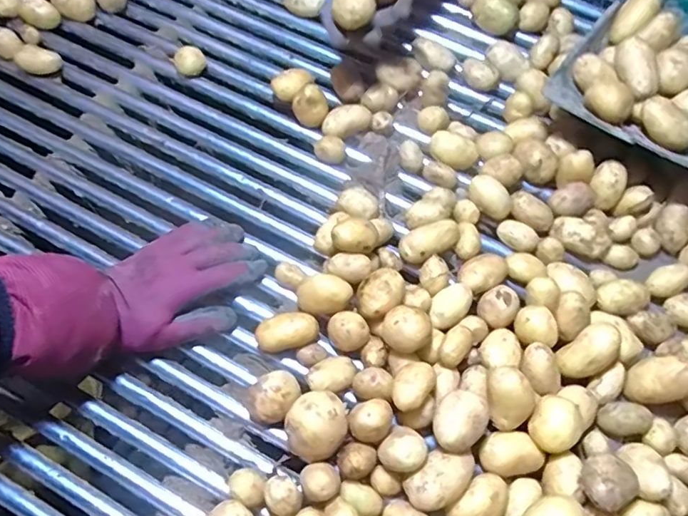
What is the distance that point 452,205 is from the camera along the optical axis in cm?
56.5

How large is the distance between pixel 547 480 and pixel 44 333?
415 millimetres

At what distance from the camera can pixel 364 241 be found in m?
0.50

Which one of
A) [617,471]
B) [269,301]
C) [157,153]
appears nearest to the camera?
[617,471]

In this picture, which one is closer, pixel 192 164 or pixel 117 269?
pixel 117 269

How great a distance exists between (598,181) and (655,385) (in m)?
0.21

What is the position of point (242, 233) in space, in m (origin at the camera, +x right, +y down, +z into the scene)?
(-0.107, -0.025, 0.543)

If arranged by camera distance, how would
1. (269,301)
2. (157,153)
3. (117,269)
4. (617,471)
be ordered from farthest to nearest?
(157,153)
(269,301)
(117,269)
(617,471)

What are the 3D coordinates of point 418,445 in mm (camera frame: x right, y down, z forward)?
(59, 152, 427)

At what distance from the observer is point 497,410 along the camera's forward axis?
1.480 feet

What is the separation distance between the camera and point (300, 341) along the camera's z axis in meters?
0.48

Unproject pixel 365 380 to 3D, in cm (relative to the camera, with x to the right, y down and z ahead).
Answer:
(1.8, 10.6, 45.3)

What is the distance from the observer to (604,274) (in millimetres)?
555

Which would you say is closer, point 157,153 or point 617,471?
point 617,471

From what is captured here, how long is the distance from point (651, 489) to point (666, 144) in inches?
12.47

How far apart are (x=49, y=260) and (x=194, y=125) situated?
261 mm

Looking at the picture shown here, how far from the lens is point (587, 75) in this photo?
0.57m

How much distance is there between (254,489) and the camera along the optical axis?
1.372 ft

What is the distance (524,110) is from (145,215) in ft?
1.43

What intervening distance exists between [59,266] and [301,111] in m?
0.31

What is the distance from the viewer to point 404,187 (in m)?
0.59

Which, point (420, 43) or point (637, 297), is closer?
point (637, 297)

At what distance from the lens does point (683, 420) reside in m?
0.48
